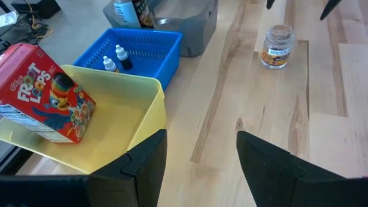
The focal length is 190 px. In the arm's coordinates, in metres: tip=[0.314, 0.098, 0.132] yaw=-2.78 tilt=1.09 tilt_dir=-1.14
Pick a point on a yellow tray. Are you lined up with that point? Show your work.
Yellow tray: pixel (110, 123)
Where the gripper would land if lowered vertically: (212, 200)
Offset right in the picture ~ -0.144 m
Offset up in the picture ~ 0.111 m
Picture right, in the arm's axes = (cos(yaw), sin(yaw)) = (cos(-2.78), sin(-2.78)) = (-0.935, -0.354)
Picture up, in the arm's axes = (-sin(yaw), cos(yaw)) = (0.354, -0.935)
Move = offset right * picture right + offset up * picture up = -0.144 * (-0.935, -0.354) + 0.111 * (0.354, -0.935) = (0.174, -0.053) m
New position = tip + move = (0.314, 0.098) + (0.174, -0.053) = (0.488, 0.045) m
Length of the move = sqrt(0.174**2 + (-0.053)**2) = 0.182 m
Lined up (within 0.02 m)? 0.182 >= 0.02, so no
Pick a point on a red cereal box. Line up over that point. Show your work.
Red cereal box: pixel (43, 95)
Where the gripper would land if lowered vertically: (212, 200)
Offset right in the picture ~ -0.184 m
Offset up in the picture ~ 0.095 m
Picture right, in the arm's axes = (cos(yaw), sin(yaw)) = (cos(-2.78), sin(-2.78)) = (-0.935, -0.354)
Picture up, in the arm's axes = (-sin(yaw), cos(yaw)) = (0.354, -0.935)
Move = offset right * picture right + offset up * picture up = -0.184 * (-0.935, -0.354) + 0.095 * (0.354, -0.935) = (0.206, -0.024) m
New position = tip + move = (0.314, 0.098) + (0.206, -0.024) = (0.520, 0.074) m
Length of the move = sqrt(0.206**2 + (-0.024)**2) = 0.207 m
Lined up already (within 0.02 m)? 0.207 >= 0.02, so no
